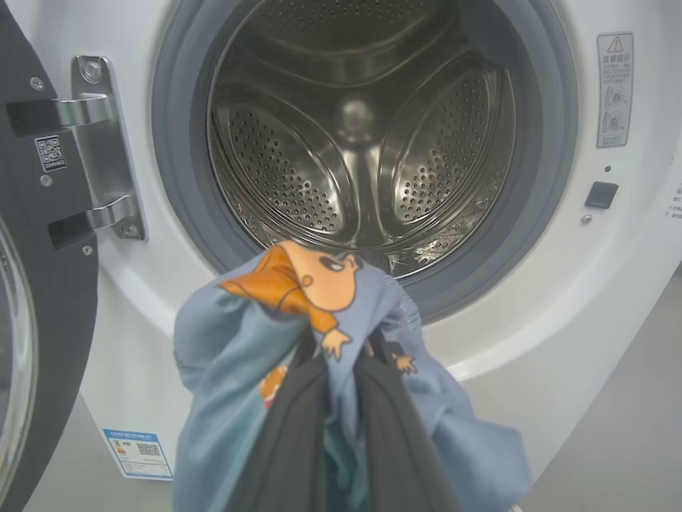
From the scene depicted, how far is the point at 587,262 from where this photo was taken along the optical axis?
0.314 meters

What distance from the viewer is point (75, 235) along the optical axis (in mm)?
253

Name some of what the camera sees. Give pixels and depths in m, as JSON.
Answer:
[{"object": "washing machine door", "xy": [50, 306], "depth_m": 0.230}, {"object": "steel drum", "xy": [359, 163], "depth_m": 0.619}, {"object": "blue-grey gasket", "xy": [537, 178], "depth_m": 0.283}]

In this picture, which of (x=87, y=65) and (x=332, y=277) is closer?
(x=332, y=277)

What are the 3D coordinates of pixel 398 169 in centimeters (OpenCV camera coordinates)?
(10.2, -15.2, 62.3)

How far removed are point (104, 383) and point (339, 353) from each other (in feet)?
1.324

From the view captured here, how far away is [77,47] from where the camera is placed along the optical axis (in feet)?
0.800

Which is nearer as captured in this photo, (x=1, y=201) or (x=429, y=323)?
(x=1, y=201)

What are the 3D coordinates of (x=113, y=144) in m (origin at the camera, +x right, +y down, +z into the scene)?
(-0.173, -0.085, 0.271)

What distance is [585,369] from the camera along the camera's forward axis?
1.172 feet

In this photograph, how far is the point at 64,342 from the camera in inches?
9.71

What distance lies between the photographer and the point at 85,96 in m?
0.253

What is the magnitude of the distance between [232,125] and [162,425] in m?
0.472

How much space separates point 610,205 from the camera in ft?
0.958

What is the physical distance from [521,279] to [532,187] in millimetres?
92

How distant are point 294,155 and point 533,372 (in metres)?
0.495

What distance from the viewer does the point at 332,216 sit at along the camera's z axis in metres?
0.668
